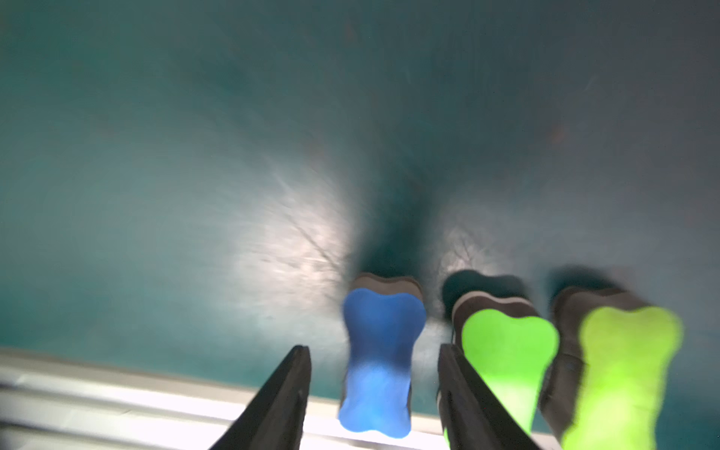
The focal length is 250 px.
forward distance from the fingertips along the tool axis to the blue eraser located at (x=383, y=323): 1.9 centimetres
